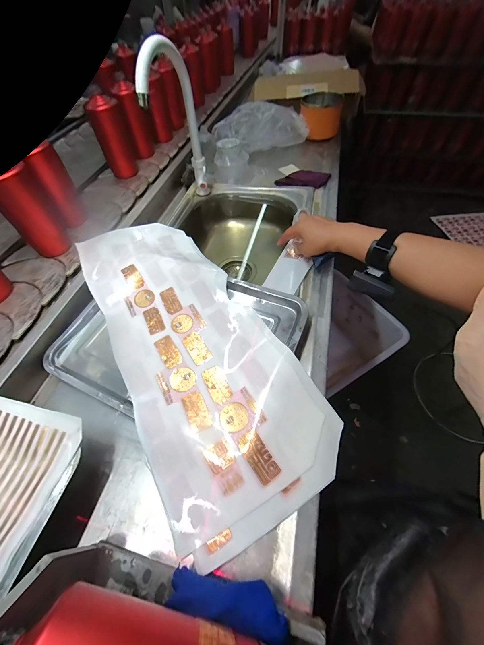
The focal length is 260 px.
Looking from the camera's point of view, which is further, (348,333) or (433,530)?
(348,333)

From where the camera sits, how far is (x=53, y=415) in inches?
12.81

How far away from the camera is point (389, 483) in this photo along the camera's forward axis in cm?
87.2

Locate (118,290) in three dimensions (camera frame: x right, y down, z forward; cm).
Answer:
(-24.6, -6.3, 51.8)

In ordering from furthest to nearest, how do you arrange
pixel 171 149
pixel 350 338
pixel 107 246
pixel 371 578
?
pixel 350 338 → pixel 171 149 → pixel 107 246 → pixel 371 578

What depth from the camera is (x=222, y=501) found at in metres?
0.310

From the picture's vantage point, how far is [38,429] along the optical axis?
324 millimetres

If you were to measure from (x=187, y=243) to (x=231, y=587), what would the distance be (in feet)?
1.902

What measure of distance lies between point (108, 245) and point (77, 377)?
11.91 inches

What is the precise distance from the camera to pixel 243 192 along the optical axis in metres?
0.749

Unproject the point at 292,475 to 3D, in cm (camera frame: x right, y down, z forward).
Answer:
(6.2, 18.8, 32.0)

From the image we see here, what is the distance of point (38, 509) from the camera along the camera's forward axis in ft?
0.921

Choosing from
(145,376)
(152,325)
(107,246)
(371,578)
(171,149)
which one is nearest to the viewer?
(371,578)

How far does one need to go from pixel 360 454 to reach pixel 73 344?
97.0 centimetres

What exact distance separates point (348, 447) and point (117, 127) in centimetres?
124.8

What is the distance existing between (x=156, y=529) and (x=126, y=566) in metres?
0.041

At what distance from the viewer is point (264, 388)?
1.237ft

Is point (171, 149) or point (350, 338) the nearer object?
point (171, 149)

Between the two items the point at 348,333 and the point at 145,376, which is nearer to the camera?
the point at 145,376

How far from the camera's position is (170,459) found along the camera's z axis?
1.129 ft

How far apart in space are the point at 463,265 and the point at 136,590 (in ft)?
1.703

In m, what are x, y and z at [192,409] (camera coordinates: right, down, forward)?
(-0.072, 0.126, 0.378)

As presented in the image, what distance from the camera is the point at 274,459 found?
0.326m
